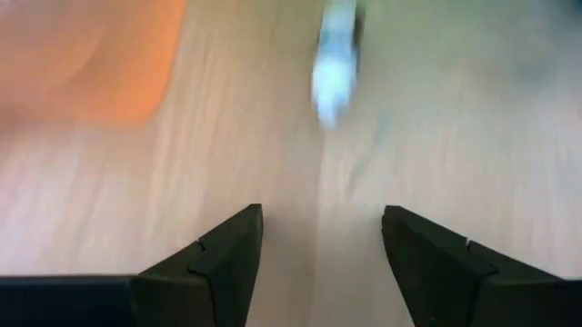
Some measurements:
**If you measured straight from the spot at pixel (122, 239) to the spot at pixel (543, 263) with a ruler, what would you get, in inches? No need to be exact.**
roughly 6 in

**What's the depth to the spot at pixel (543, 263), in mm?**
Depth: 107 mm.

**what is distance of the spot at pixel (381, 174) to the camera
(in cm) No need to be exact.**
Close to 12 cm.

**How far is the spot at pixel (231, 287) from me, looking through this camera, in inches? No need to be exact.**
Around 3 in.

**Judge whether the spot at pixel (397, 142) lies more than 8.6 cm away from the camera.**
yes

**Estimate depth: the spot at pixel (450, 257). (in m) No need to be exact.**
The spot at pixel (450, 257) sits about 0.07 m away.

